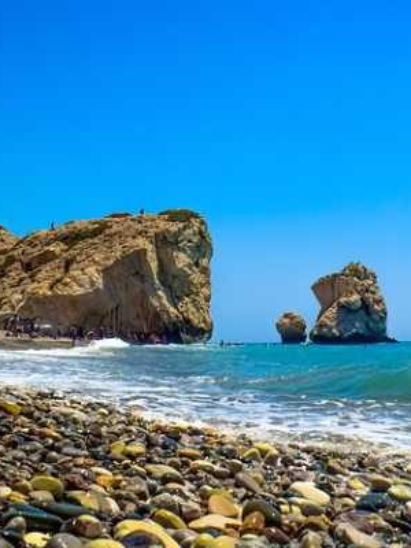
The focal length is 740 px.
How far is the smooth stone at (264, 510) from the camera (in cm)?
472.9
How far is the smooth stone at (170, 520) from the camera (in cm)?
439.8
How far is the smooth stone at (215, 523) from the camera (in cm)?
450.8
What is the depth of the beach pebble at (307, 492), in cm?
560.4
